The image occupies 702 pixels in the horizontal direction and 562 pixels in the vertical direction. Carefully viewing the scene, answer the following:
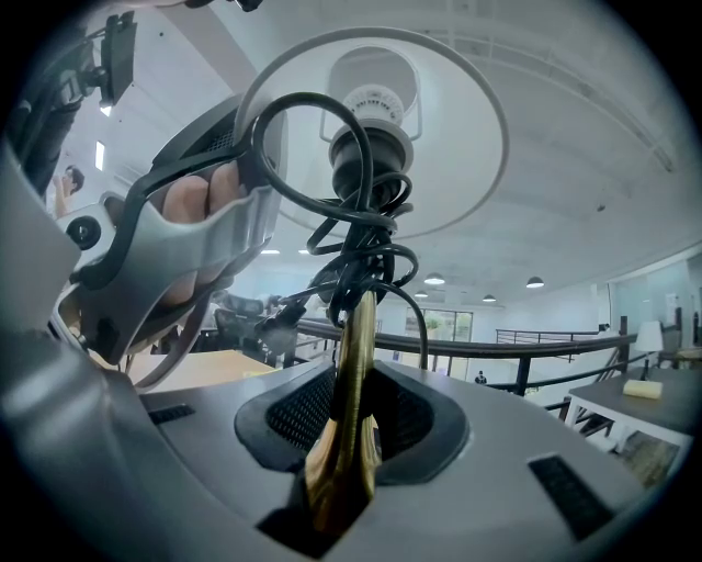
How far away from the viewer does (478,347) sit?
0.684 m

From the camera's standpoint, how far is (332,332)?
901 millimetres

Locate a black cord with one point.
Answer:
(329, 199)
